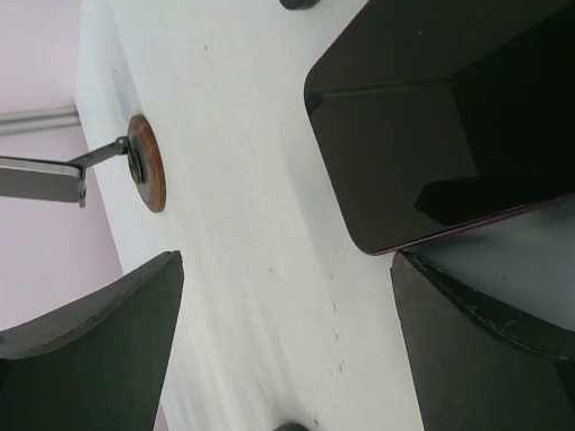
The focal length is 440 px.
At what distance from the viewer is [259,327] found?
0.276 meters

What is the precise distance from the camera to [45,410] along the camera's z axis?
6.9 cm

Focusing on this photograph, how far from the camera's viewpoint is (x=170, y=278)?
136 millimetres

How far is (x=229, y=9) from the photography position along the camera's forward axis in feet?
0.696

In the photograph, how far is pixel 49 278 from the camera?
2.403ft

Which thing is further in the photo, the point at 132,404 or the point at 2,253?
the point at 2,253

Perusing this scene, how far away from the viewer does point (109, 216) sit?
733 millimetres

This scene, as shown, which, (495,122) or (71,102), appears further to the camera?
(71,102)

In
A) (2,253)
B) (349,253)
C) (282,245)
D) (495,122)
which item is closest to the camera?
(495,122)

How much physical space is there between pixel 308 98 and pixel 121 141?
297 mm

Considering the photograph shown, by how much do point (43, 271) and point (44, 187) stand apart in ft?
1.380

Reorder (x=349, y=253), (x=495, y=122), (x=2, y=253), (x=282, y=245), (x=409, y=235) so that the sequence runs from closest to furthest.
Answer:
1. (x=495, y=122)
2. (x=409, y=235)
3. (x=349, y=253)
4. (x=282, y=245)
5. (x=2, y=253)

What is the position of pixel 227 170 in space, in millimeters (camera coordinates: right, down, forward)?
(-35, -26, 260)

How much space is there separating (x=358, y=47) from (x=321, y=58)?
22 millimetres

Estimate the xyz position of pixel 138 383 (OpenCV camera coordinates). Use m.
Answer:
(-0.037, 0.041, 0.108)

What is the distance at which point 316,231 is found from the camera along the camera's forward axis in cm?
19.2

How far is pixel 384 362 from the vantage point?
17.2cm

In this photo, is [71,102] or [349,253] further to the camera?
[71,102]

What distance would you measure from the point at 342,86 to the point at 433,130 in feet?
0.130

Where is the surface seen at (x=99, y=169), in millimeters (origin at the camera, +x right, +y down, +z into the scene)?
(-298, -73, 702)

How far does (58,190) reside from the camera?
15.03 inches

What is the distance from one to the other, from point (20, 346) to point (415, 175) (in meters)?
0.103

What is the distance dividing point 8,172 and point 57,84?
0.397m
